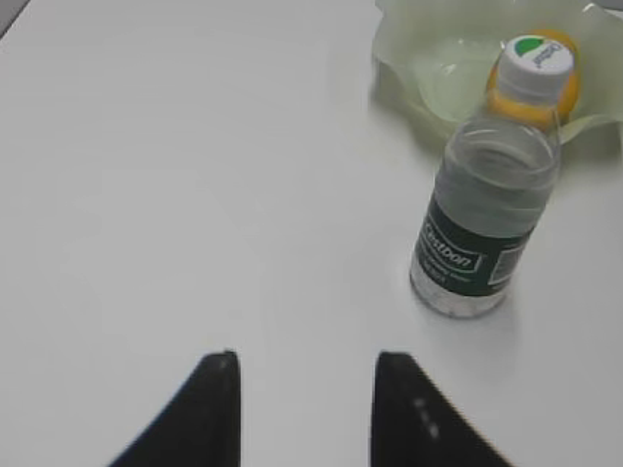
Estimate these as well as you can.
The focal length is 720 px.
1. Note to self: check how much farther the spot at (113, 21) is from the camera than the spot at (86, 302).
roughly 8.0 inches
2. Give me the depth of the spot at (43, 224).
roughly 18.1 inches
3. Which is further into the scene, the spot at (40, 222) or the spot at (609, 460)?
the spot at (40, 222)
